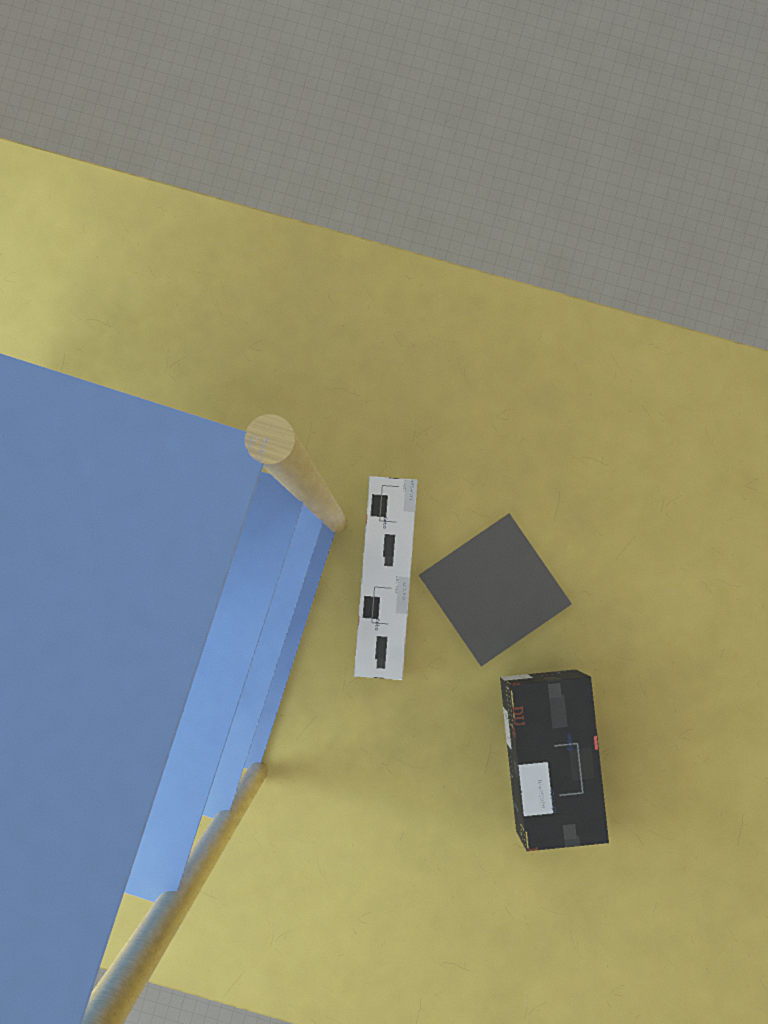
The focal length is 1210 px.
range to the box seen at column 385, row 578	110.4 cm
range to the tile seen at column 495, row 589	113.6 cm
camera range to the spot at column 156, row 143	189.4 cm
